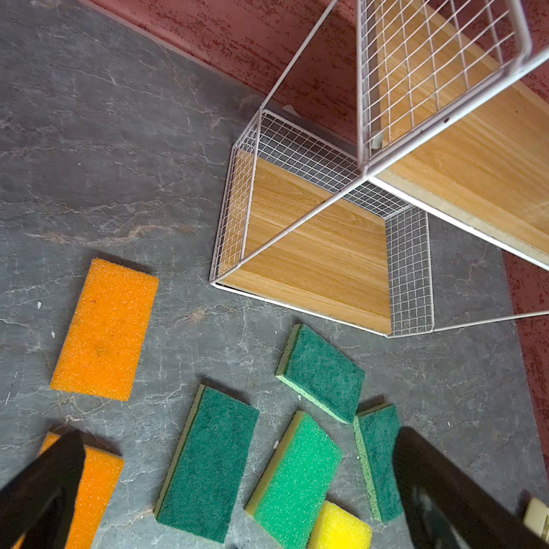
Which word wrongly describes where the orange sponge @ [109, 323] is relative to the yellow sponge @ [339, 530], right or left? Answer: right
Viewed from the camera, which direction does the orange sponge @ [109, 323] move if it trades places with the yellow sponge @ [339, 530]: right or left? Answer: right
